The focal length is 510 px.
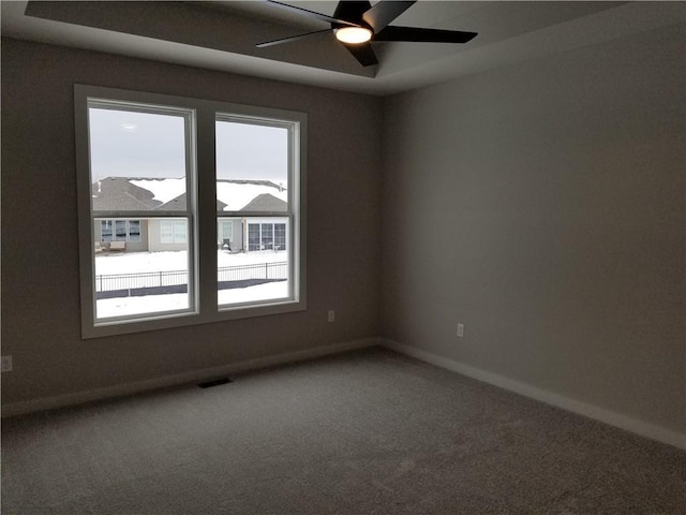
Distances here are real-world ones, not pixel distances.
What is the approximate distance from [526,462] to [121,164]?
345 centimetres

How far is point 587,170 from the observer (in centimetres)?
346

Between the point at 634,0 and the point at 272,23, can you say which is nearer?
the point at 634,0

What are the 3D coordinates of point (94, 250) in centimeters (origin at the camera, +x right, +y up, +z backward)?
(-184, 5, -377)

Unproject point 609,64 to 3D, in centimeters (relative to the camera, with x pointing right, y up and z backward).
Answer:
(173, 125, -331)

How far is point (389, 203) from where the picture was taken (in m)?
5.15

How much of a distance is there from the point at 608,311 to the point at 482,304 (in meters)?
1.06

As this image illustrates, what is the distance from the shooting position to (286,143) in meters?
4.70

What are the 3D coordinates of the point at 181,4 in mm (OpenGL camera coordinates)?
(-1074, 1681, -3385)

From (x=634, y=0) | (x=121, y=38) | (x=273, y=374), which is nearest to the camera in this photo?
(x=634, y=0)

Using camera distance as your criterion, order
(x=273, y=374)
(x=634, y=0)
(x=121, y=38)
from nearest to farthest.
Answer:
(x=634, y=0), (x=121, y=38), (x=273, y=374)

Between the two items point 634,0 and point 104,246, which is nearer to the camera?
point 634,0

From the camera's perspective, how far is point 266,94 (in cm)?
439

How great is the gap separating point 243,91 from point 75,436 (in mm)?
2856

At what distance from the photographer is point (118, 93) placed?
3.69 m

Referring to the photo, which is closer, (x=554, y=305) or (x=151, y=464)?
(x=151, y=464)

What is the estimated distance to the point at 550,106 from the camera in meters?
3.67

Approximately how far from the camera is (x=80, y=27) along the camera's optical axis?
3.09 meters

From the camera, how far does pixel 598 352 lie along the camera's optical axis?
347 centimetres

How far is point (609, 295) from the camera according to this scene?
3.39 m

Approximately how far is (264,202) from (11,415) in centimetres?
249

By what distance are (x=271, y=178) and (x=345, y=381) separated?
193cm

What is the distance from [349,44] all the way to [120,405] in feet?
9.50
